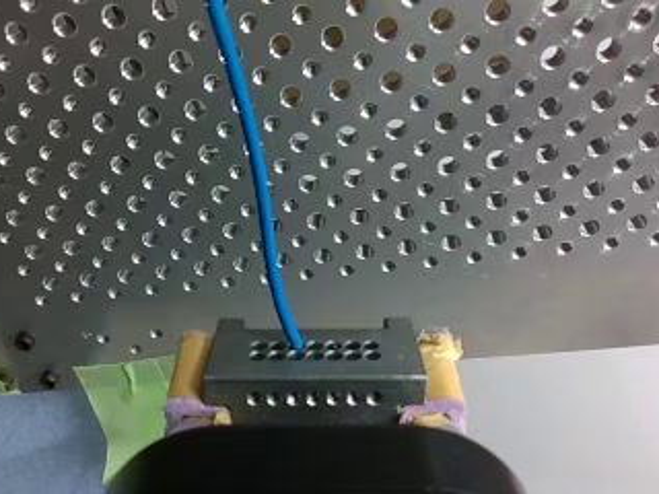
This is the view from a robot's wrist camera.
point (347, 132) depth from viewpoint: 26cm
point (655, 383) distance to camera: 35cm
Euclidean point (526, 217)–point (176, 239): 16cm
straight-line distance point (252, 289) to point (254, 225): 4cm
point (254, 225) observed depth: 28cm
